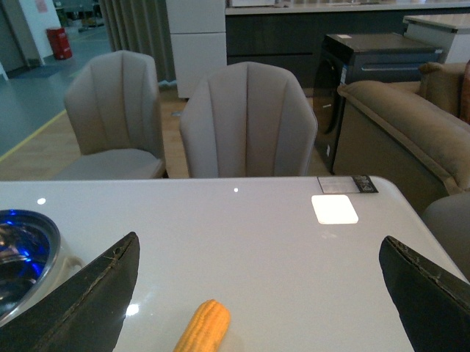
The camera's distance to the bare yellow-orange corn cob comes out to 36.3 centimetres.
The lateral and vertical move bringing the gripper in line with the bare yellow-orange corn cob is 4.9 centimetres left and 28.1 centimetres down.
